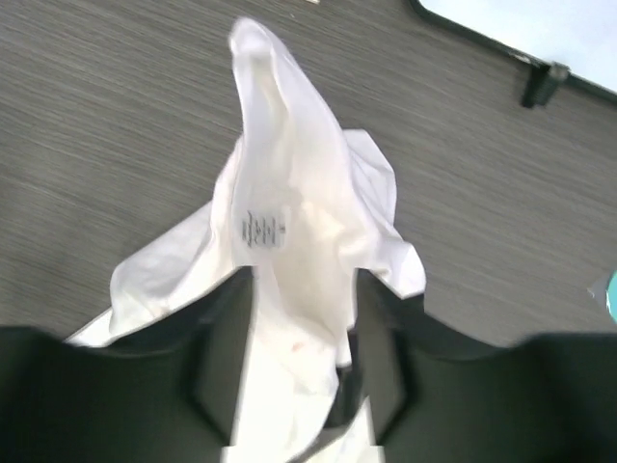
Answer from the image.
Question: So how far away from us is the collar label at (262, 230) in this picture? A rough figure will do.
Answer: 22 centimetres.

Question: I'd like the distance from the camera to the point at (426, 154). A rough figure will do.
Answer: 32 centimetres.

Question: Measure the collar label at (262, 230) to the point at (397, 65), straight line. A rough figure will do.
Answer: 19 centimetres.

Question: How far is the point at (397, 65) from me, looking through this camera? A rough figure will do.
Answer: 31 centimetres.

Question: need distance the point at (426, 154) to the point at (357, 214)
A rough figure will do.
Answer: 13 centimetres.

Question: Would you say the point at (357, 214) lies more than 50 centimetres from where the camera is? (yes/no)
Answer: No.

